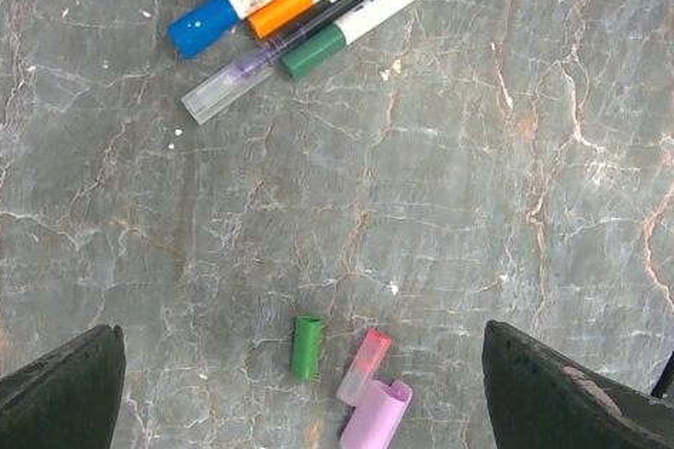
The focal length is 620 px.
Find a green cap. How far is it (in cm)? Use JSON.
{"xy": [305, 349], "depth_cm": 30.7}
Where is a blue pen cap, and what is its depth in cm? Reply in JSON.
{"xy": [204, 23], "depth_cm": 27.3}
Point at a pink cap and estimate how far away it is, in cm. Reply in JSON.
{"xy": [376, 418], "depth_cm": 30.6}
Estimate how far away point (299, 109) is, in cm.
29.8
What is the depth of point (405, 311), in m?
0.319
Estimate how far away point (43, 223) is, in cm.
29.4
